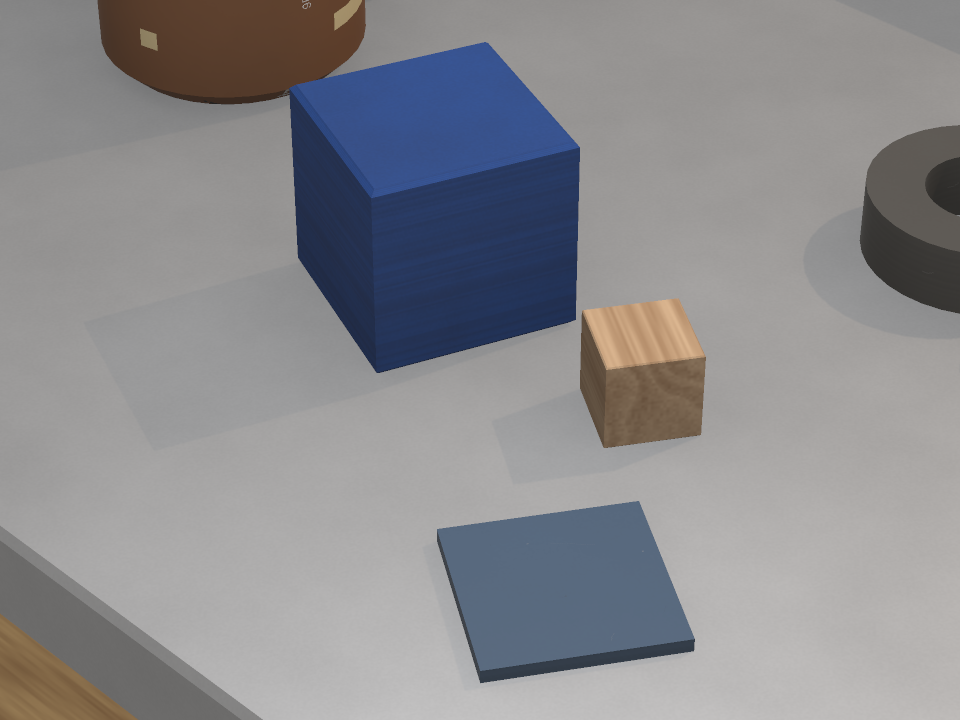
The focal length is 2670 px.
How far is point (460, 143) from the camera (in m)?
0.654
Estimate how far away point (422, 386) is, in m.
0.667
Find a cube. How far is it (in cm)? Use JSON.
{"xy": [642, 372], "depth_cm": 63.5}
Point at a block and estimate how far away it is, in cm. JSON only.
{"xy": [435, 204], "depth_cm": 64.6}
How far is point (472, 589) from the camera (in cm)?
60.1
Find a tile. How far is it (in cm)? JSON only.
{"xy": [563, 591], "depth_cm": 60.0}
